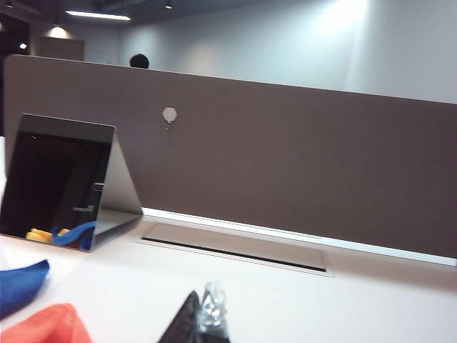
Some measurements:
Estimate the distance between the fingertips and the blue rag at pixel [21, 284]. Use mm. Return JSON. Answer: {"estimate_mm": 442}
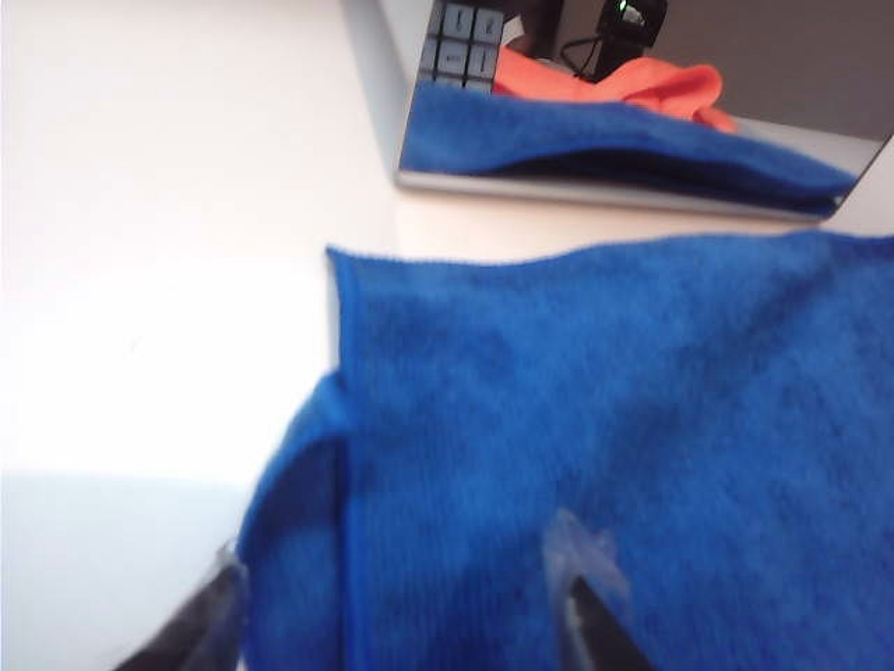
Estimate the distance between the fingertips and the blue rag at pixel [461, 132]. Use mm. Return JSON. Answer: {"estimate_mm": 145}
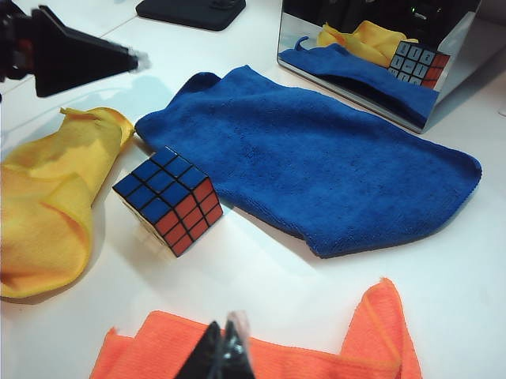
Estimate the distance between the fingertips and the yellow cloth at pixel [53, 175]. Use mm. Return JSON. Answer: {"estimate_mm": 326}
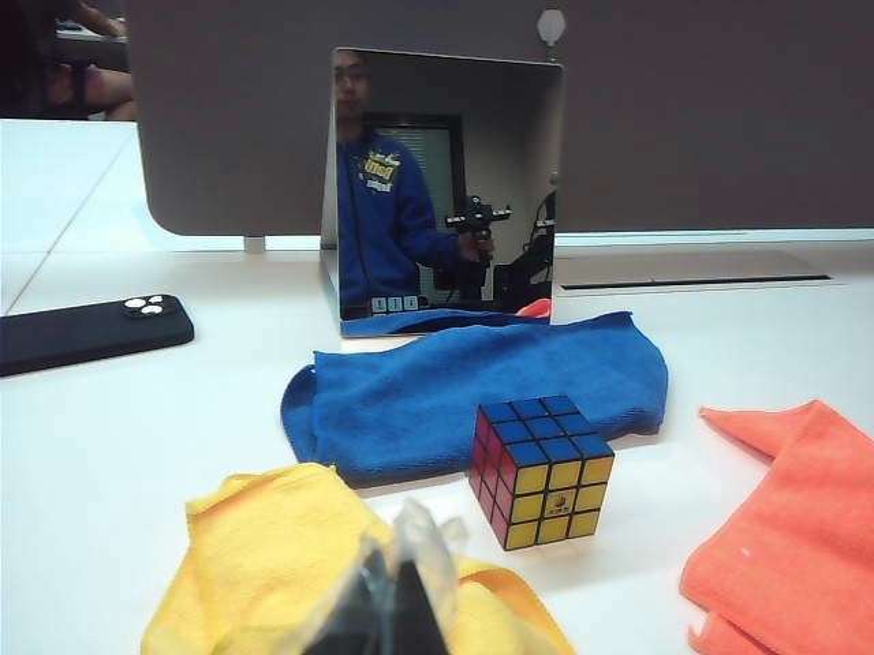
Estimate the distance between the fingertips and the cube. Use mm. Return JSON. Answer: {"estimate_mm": 227}
